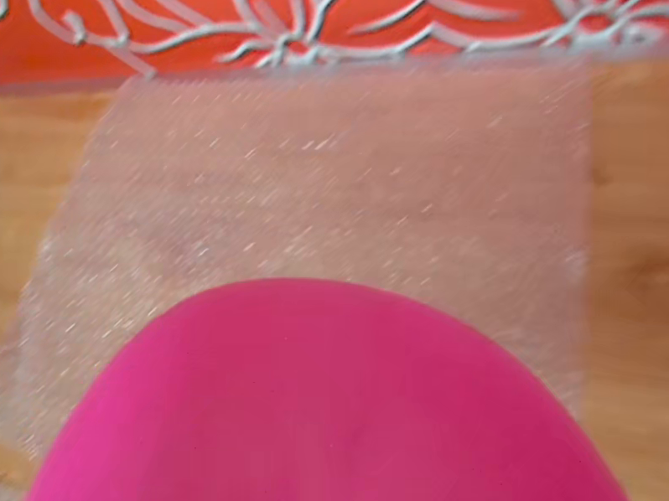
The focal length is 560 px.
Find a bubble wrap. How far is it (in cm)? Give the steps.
Position in the image: (405, 180)
Endpoints: (33, 271), (583, 238)
Apparent size = √((583 - 33)² + (271 - 238)²) = 551 px
Physical size ≈ 41.2 cm
Depth = focal length × physical size / apparent size = 560 × 41.2 / 551 = 41.9 cm
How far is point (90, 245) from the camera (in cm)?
46.0
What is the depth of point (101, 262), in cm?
44.8
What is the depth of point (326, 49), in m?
0.484
